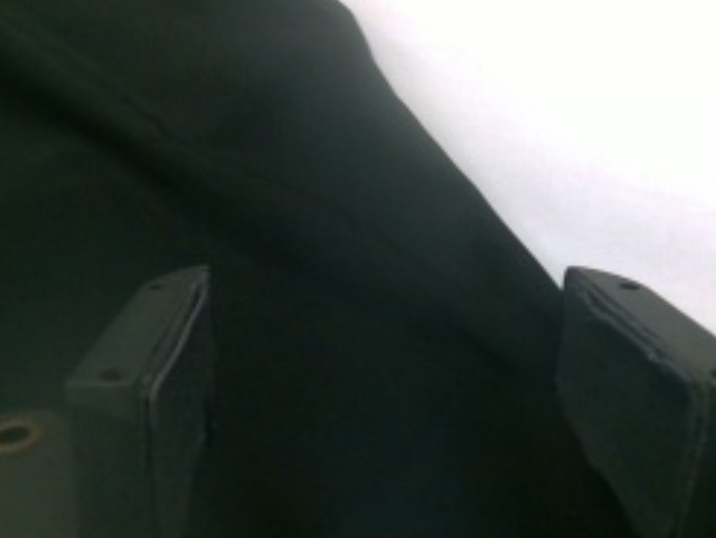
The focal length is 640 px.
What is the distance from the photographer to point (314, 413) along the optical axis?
132 mm

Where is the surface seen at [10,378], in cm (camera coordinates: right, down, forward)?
(-7.7, 2.4, 13.6)

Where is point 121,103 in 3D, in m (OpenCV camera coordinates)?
(-0.070, -0.049, 0.184)

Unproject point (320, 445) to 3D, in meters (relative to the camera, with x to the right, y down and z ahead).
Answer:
(-0.008, 0.035, 0.126)

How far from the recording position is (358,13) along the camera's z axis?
0.207 metres

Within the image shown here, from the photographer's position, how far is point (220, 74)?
0.628ft

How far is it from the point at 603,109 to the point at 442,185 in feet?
0.184

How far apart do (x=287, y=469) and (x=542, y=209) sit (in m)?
0.093

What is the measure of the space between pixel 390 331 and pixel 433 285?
0.015m

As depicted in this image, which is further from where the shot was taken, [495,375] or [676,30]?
[676,30]

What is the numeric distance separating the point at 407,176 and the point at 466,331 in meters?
0.049

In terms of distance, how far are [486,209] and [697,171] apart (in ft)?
0.196

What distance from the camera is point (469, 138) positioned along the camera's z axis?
0.179 meters

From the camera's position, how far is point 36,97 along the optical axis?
0.188m

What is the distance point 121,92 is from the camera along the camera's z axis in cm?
18.7

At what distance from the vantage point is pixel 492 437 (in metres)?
0.124

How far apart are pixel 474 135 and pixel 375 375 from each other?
0.079 meters

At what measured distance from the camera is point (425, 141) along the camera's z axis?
6.88 inches

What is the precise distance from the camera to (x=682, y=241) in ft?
0.530

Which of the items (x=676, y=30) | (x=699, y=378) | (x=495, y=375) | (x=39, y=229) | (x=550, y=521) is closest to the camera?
(x=699, y=378)

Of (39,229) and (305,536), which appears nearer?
(305,536)

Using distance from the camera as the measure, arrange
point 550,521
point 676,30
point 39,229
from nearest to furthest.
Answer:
point 550,521, point 39,229, point 676,30

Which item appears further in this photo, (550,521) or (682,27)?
(682,27)
